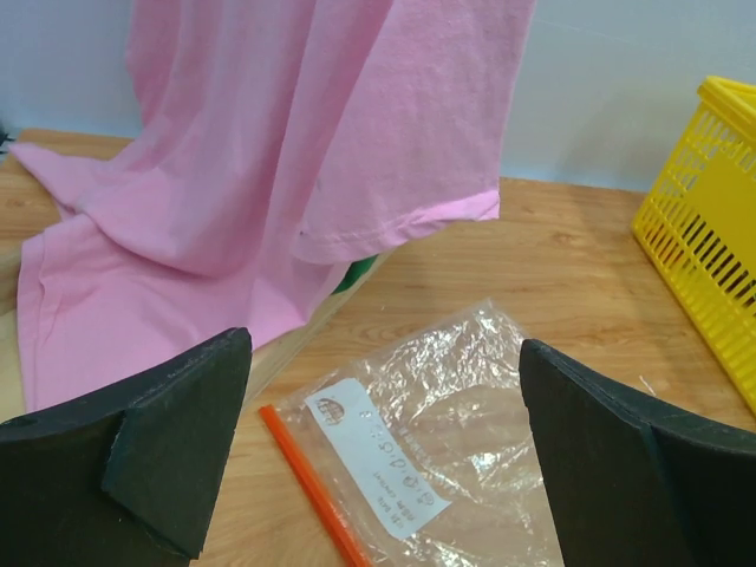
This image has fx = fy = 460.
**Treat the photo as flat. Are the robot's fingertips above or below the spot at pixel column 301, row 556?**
above

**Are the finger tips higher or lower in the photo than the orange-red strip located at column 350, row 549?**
higher

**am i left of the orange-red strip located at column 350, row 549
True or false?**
false

